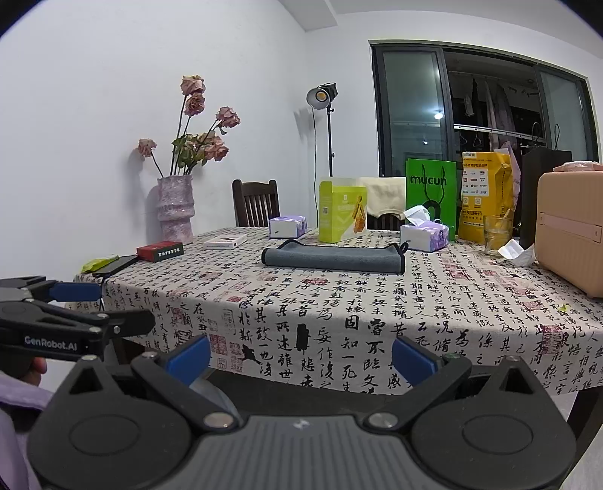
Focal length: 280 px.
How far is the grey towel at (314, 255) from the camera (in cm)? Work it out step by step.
Actual size ≈ 28.8 cm
Endpoints: (262, 254), (404, 258)
Apparent size = √((404 − 262)² + (258 − 254)²) = 142 px
Distance from the camera = focal length × actual size ÷ apparent size = 280 × 28.8 ÷ 142 = 56.8 cm
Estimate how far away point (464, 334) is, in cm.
29.8
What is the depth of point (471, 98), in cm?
255.2
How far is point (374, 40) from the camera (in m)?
1.820
